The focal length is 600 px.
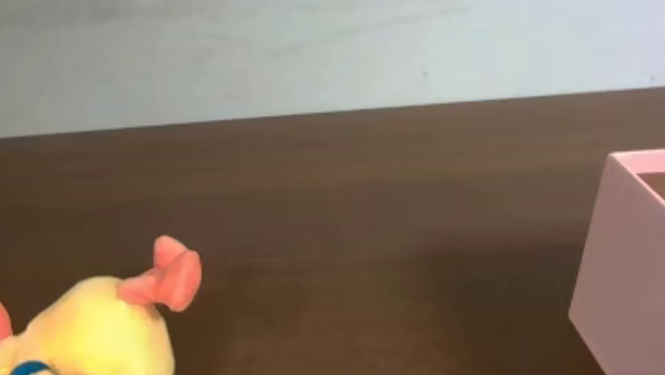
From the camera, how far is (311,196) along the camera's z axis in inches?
18.95

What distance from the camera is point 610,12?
60.9 cm

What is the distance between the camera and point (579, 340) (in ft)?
1.129

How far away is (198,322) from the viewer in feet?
1.160

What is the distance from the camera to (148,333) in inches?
11.29

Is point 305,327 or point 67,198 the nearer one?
point 305,327

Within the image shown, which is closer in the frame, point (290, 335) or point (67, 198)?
point (290, 335)

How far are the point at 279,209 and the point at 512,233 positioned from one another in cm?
16.6

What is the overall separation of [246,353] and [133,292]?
0.252ft

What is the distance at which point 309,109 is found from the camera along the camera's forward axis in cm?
62.2

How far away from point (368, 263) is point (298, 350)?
0.092m

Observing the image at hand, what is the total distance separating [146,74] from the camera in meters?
0.583

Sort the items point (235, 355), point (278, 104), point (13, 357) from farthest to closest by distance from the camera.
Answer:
point (278, 104) → point (235, 355) → point (13, 357)

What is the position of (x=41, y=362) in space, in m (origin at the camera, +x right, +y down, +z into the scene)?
(-0.138, 0.084, 0.267)

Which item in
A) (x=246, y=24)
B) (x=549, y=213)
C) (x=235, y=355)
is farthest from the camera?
(x=246, y=24)

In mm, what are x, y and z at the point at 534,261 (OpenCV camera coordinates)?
(126, 47, 405)

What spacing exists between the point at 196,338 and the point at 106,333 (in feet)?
0.252

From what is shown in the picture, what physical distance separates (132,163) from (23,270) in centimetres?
16.6

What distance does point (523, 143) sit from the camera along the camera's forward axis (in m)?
0.554

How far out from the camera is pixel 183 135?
0.588m

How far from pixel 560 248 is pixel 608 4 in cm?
30.2

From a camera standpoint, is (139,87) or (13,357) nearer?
(13,357)

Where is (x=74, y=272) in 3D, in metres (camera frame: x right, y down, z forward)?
(-0.179, 0.059, 0.396)
